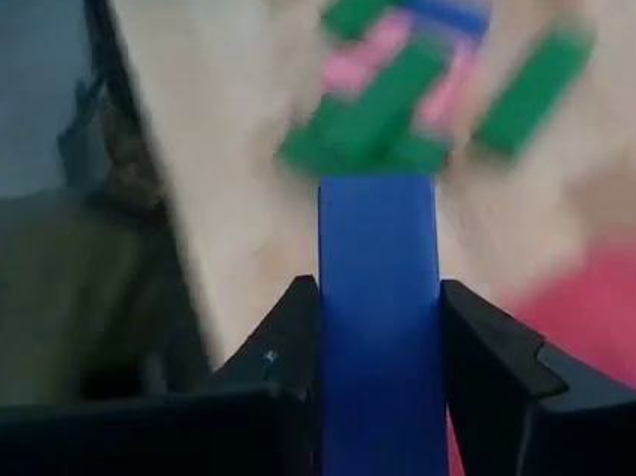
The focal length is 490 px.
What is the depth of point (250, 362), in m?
0.068
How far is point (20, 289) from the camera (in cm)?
42.3
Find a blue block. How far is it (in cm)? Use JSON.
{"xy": [383, 399], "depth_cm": 8.7}
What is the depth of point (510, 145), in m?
0.227
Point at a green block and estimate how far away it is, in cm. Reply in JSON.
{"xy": [523, 103], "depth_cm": 23.2}
